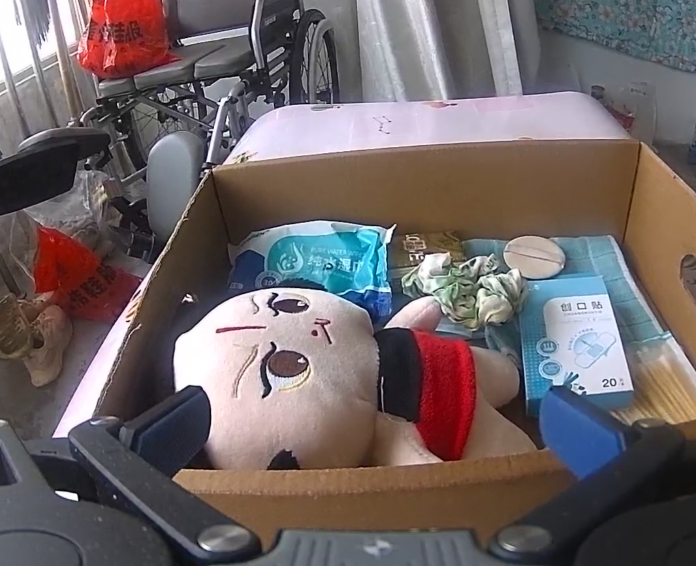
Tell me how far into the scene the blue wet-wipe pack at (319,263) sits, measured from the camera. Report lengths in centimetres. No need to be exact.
approximately 41 centimetres
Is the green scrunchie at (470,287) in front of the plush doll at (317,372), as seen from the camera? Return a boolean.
false
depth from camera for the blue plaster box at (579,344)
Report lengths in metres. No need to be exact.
approximately 0.33 metres
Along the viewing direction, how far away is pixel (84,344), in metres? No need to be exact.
approximately 1.27 metres
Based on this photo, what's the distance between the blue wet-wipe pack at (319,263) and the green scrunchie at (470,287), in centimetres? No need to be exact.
approximately 13 centimetres
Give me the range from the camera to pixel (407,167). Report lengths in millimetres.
approximately 429 millimetres
